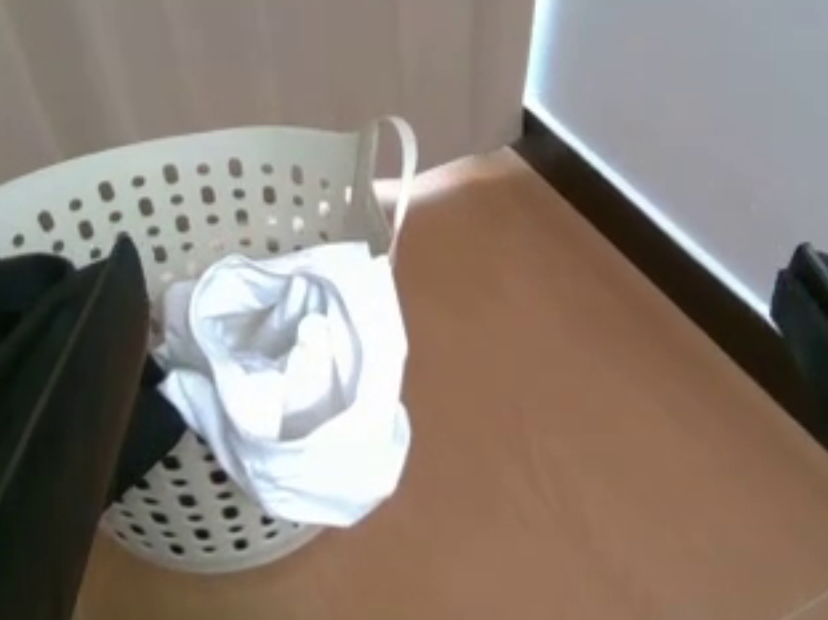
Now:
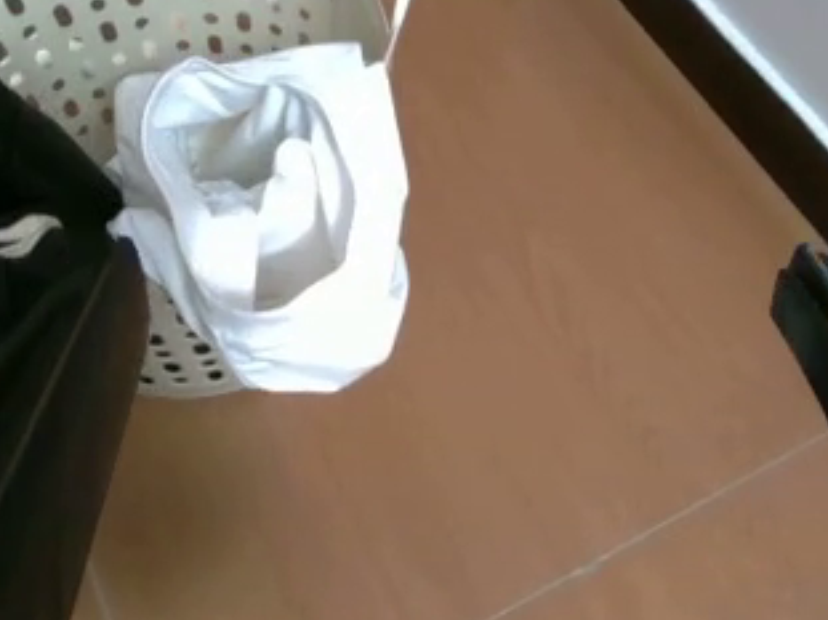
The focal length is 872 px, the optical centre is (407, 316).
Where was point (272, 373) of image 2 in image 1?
[293, 502]
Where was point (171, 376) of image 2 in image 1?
[200, 545]
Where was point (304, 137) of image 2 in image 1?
[322, 312]
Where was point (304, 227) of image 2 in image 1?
[321, 384]
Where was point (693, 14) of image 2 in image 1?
[660, 236]
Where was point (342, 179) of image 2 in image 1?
[352, 341]
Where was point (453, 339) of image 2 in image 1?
[459, 518]
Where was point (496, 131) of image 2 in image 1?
[494, 338]
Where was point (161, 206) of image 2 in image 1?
[203, 367]
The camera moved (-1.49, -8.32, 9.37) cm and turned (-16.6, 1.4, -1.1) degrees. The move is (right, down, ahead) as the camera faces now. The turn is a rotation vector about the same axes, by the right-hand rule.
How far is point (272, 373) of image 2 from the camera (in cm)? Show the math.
Match in image 1: (293, 502)
Lens distortion: small
Without the rotation = (293, 502) rotated by (16.6, -1.4, 1.1) degrees = (272, 244)
Disparity in y = 244 - 373 = -129 px
Pixels from centre = 244 - 316 = -72 px
Depth = (focal length * move down - pixels from centre * move ahead) / disparity = (872 * (-8.32) - (-72) * 9.37) / (-129) = (-7255.04 - (-674.64)) / (-129) = -6580.4 / (-129) = 51.0 cm
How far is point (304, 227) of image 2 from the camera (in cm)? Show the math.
Match in image 1: (321, 384)
Lens distortion: small
Without the rotation = (321, 384) rotated by (16.6, -1.4, 1.1) degrees = (298, 126)
Disparity in y = 126 - 227 = -101 px
Pixels from centre = 126 - 316 = -190 px
Depth = (focal length * move down - pixels from centre * move ahead) / disparity = (872 * (-8.32) - (-190) * 9.37) / (-101) = (-7255.04 - (-1780.3)) / (-101) = -5474.74 / (-101) = 54.2 cm
